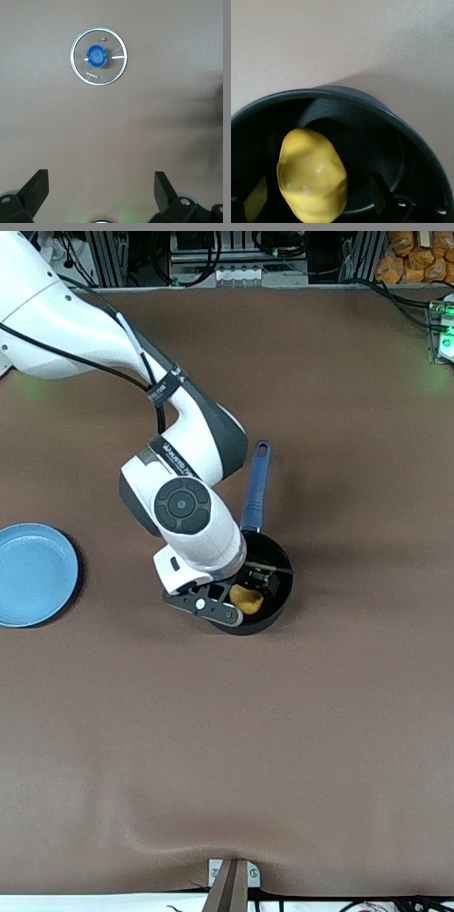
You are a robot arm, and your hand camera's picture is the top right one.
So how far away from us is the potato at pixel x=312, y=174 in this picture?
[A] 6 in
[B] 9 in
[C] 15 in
[A]
